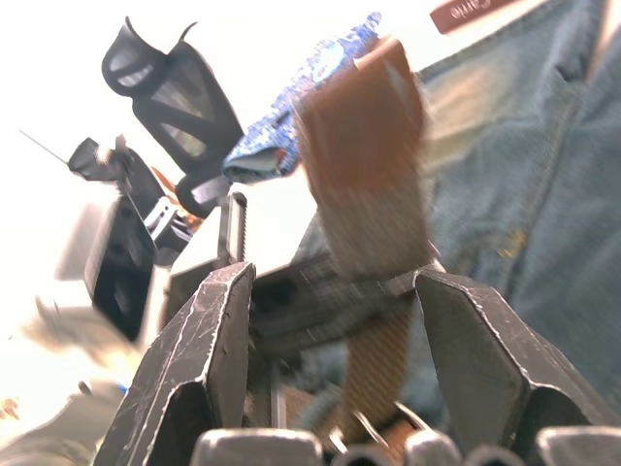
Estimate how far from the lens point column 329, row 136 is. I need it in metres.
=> 0.088 metres
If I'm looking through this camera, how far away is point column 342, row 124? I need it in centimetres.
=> 8.7 centimetres
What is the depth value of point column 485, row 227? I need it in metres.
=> 0.249 metres
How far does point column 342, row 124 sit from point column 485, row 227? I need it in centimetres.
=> 19.6 centimetres
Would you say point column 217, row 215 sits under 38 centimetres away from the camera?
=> yes
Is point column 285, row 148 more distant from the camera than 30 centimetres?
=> yes
